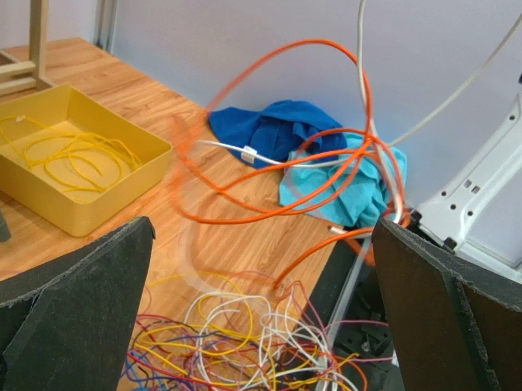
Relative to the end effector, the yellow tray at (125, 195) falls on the left.
